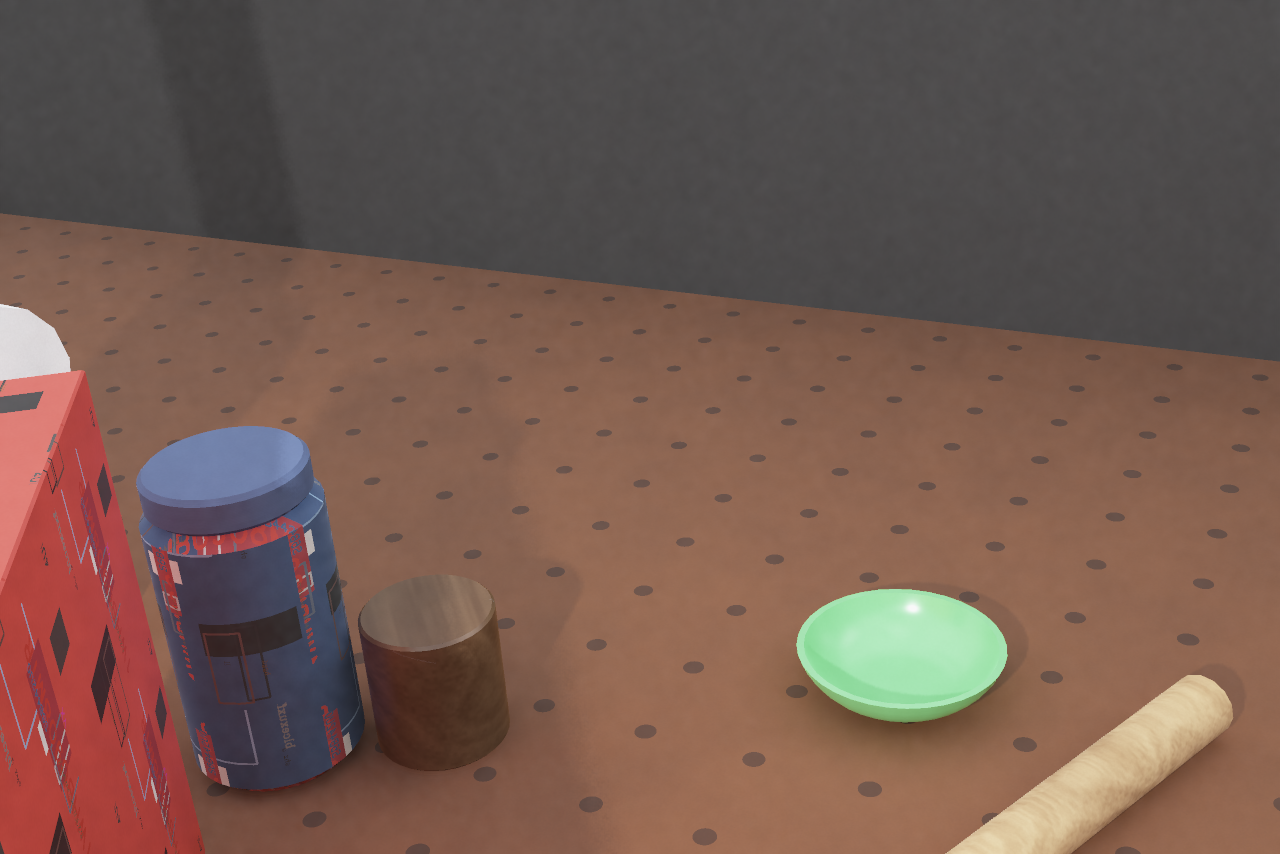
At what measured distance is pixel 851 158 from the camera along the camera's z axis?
0.953m

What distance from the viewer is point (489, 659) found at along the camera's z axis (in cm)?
58.6

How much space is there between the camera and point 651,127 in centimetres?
100.7

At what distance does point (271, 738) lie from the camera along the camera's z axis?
571mm

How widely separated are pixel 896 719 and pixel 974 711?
0.042 meters

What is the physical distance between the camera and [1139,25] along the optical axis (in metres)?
0.841

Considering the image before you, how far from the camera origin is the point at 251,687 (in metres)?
0.559

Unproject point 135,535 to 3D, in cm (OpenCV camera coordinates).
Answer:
(-26.7, 5.7, 78.4)

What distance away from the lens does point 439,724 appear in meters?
0.582

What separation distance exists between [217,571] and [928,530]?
0.358 m

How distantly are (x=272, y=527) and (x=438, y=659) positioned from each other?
8.2 centimetres

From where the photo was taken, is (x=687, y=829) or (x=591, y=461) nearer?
(x=687, y=829)

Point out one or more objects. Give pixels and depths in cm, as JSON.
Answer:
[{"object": "bowl", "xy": [901, 654], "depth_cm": 63.7}]

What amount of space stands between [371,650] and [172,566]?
0.084m

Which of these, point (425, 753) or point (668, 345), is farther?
point (668, 345)

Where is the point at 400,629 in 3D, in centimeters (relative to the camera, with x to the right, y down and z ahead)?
(-9.4, 7.9, 57.9)

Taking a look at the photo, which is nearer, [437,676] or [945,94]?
[437,676]

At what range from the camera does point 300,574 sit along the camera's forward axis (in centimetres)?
55.3
